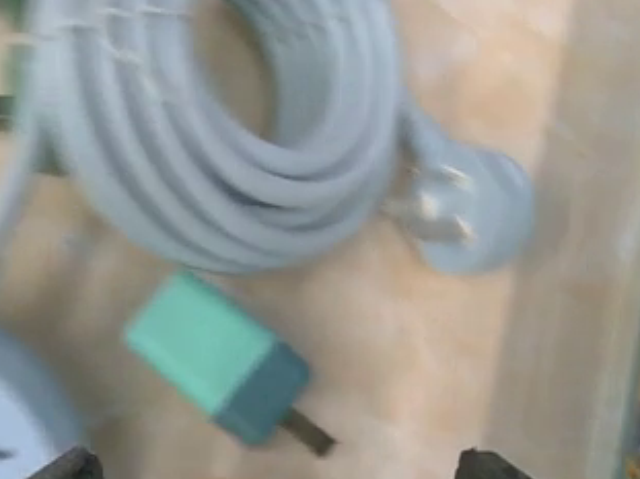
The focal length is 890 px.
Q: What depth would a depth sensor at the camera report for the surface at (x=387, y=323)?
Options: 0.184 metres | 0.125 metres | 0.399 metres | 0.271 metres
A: 0.271 metres
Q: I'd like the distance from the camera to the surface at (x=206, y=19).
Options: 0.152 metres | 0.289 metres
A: 0.289 metres
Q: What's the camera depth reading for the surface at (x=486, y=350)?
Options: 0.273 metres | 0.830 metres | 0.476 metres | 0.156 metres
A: 0.273 metres
